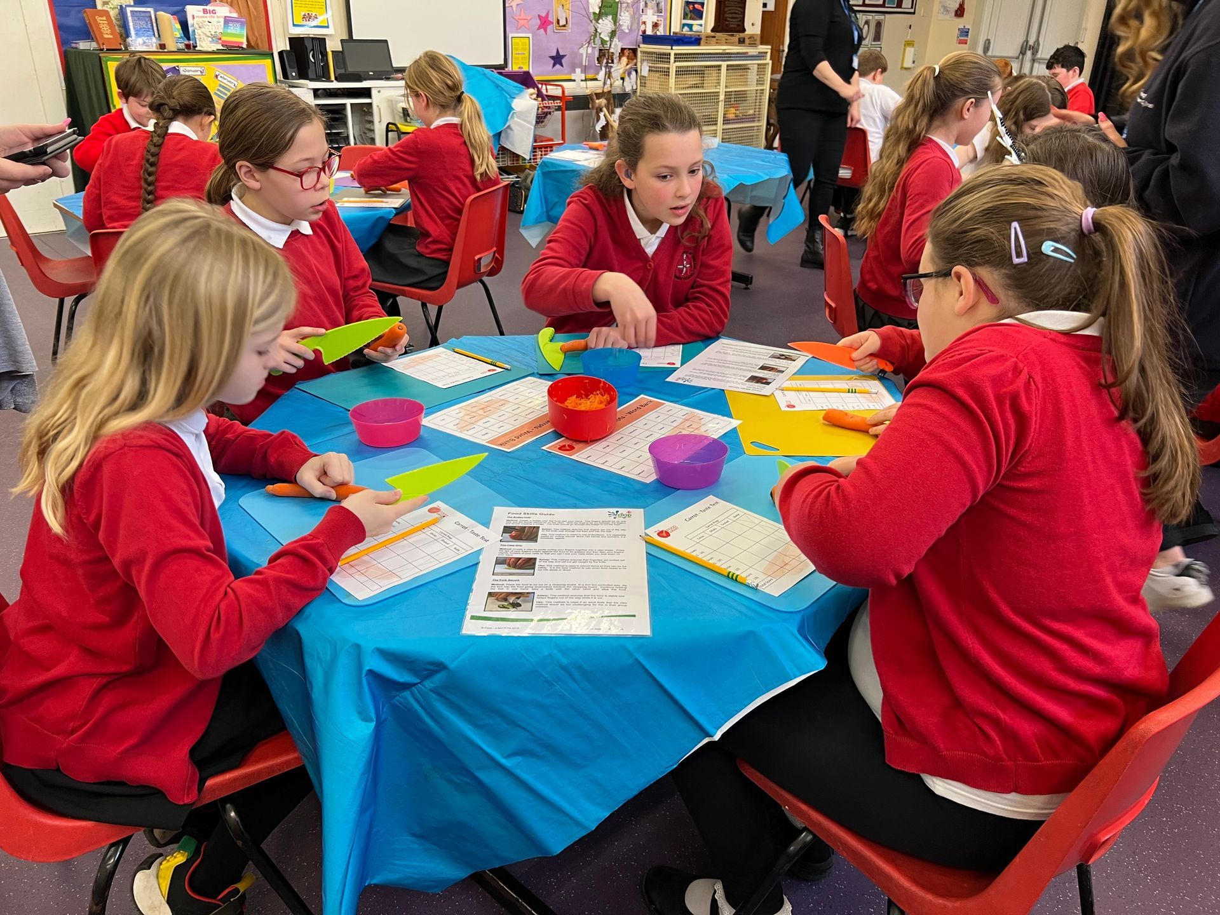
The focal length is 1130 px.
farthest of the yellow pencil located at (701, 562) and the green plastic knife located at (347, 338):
The green plastic knife
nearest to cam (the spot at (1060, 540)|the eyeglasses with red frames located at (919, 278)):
The spot at (1060, 540)
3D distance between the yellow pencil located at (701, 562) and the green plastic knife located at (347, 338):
2.8 feet
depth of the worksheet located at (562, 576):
4.2 feet
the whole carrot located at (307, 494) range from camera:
4.8 feet
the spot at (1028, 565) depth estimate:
3.8 feet
